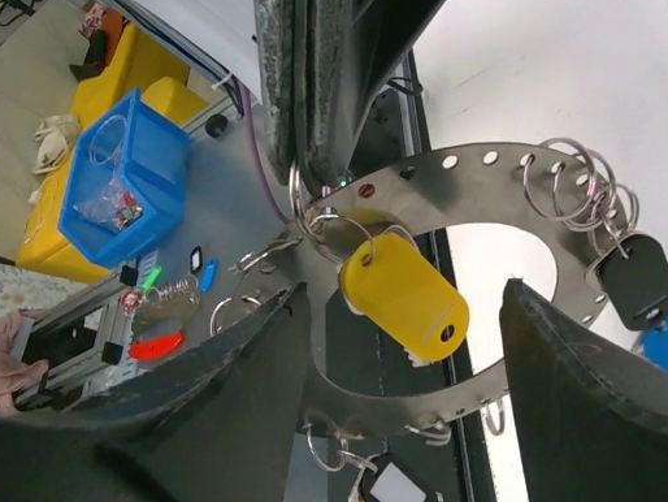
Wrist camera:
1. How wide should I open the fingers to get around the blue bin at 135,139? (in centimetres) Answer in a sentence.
The blue bin at 135,139 is approximately 24.6 centimetres in width.
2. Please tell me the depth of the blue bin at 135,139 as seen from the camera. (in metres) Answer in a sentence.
The camera sees the blue bin at 135,139 at a depth of 0.837 metres.
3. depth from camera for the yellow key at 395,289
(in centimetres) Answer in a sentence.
Measured from the camera, the yellow key at 395,289 is 15.5 centimetres away.
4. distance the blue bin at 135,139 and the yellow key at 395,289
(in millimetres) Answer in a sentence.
As the crow flies, the blue bin at 135,139 to the yellow key at 395,289 is 808 millimetres.
